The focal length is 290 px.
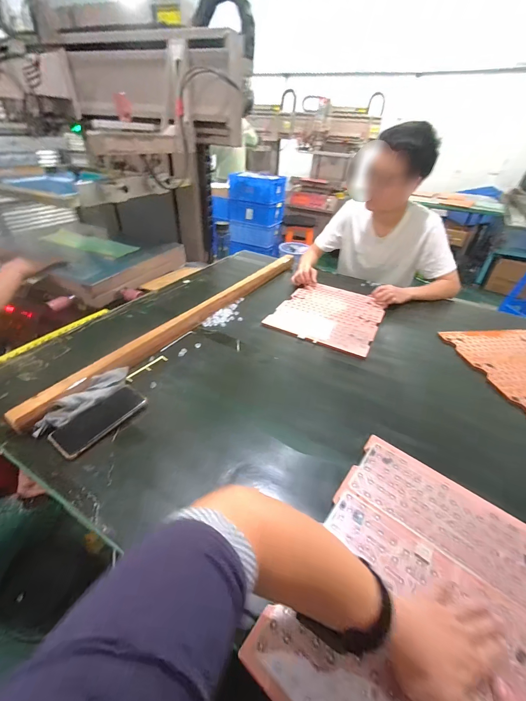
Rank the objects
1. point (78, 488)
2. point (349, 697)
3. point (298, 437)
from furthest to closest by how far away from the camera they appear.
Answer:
point (298, 437) > point (78, 488) > point (349, 697)

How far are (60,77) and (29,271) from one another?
777mm

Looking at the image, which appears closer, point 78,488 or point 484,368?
point 78,488

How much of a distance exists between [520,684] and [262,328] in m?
0.73

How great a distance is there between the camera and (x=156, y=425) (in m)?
0.55

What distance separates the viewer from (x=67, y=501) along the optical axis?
1.429 ft

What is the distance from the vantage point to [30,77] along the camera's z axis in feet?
3.28

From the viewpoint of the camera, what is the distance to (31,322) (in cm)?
115.6

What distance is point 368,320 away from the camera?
896 millimetres

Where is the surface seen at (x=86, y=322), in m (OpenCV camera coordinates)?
(-0.505, -0.081, 0.815)

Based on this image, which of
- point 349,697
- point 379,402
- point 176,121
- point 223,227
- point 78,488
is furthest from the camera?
point 223,227

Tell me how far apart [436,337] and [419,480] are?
0.52m

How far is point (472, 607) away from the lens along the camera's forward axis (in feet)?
1.14

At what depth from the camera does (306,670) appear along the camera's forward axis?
30.5 centimetres

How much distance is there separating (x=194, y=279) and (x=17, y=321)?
0.76 metres

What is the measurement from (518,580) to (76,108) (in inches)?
72.71

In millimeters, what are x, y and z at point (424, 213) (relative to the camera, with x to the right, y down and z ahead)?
(570, -485, 1008)

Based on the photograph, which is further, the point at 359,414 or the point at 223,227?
the point at 223,227

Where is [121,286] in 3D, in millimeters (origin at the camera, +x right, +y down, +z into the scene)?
(-504, -227, 1013)

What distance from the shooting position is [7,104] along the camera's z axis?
1.06 m

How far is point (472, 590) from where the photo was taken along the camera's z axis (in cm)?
36.4

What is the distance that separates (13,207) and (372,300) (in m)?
2.16

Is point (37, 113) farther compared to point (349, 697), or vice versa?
point (37, 113)
